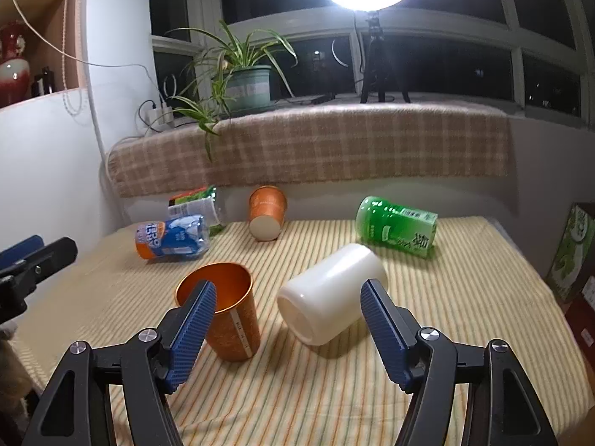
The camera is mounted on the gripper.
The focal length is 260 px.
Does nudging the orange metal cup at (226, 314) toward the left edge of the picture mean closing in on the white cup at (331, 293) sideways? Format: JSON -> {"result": "no"}
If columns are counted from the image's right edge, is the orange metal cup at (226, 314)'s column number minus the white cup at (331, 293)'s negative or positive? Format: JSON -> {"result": "positive"}
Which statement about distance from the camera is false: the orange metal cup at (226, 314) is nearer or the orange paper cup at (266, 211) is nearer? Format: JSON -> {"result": "the orange paper cup is nearer"}
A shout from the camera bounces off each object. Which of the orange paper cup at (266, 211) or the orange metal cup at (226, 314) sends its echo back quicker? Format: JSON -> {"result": "the orange metal cup"}
